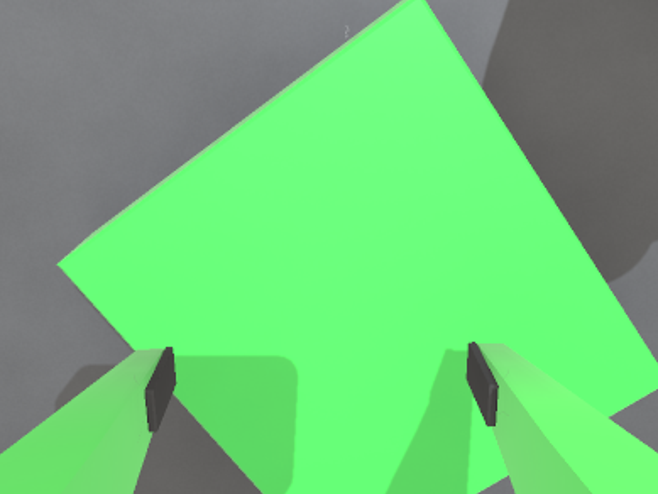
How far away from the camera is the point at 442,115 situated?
0.139 metres

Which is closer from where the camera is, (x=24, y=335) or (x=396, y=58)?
(x=396, y=58)

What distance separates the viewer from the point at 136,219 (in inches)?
5.71

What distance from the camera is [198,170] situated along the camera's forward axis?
0.466 ft

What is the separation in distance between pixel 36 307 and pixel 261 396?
0.230 feet

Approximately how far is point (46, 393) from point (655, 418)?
6.97 inches

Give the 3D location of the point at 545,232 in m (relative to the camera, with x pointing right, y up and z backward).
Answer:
(0.049, 0.003, -0.148)

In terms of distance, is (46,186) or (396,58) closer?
(396,58)

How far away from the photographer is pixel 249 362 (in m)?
0.157

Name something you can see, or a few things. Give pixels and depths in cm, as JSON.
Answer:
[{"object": "box", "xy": [361, 288], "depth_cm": 15.1}]

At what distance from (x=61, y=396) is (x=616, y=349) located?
15.0 centimetres

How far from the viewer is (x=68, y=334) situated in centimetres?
18.2

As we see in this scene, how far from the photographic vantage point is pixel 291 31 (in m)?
0.158

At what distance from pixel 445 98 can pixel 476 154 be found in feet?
0.046

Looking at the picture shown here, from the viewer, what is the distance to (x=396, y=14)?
0.133m

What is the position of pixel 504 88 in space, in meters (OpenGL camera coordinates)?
(0.044, 0.039, -0.163)

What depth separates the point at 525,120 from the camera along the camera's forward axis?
0.165m
